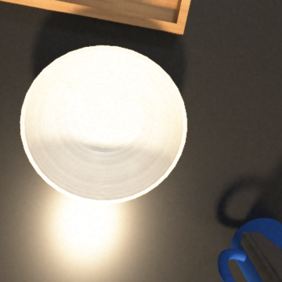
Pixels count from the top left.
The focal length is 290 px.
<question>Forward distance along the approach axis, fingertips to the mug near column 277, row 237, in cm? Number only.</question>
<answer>15.3</answer>
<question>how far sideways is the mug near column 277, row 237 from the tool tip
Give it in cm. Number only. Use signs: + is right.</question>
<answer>+15.7</answer>
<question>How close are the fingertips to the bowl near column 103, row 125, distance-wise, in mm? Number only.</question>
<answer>176</answer>
